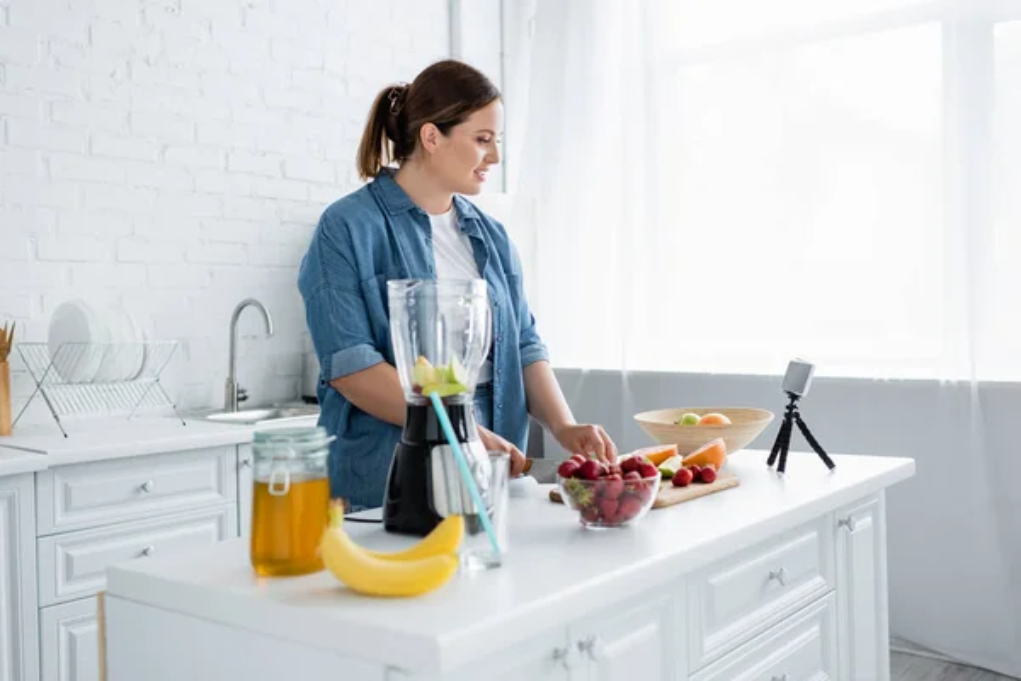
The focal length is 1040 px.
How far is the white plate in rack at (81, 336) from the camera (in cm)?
304.9
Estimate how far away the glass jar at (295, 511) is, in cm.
129.7
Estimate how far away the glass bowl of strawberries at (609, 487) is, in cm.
156.9
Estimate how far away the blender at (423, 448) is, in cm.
154.5
